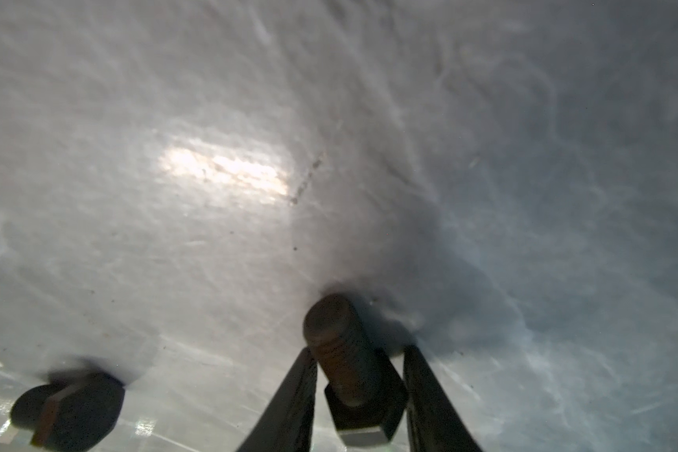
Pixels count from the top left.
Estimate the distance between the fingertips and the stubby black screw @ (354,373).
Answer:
about 2 centimetres
